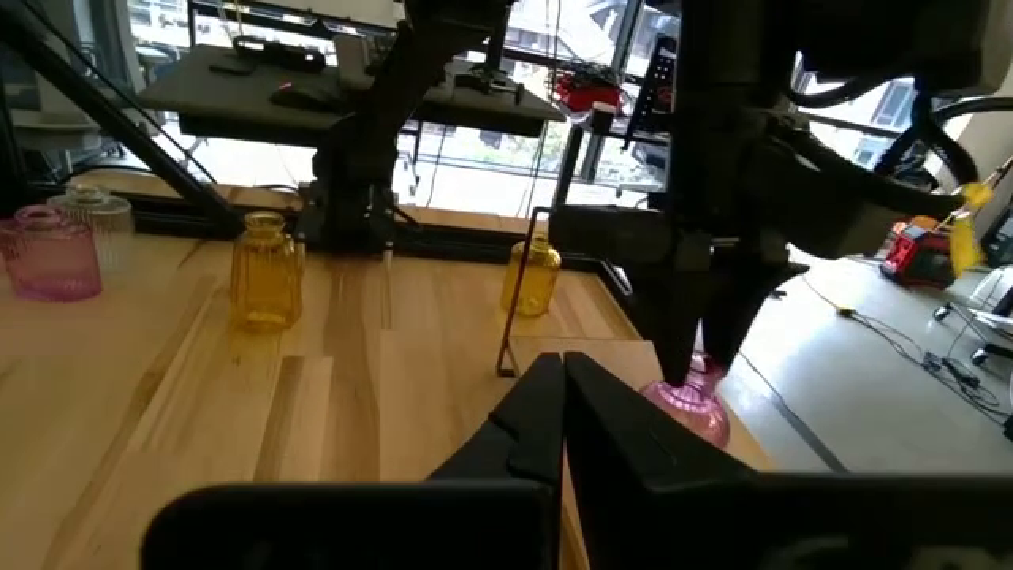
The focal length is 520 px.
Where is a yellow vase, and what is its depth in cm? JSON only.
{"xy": [265, 287], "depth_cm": 48.8}
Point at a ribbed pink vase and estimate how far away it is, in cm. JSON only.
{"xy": [48, 246], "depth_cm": 45.6}
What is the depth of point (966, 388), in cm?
255.7
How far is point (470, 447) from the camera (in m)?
0.066
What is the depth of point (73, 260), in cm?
47.0
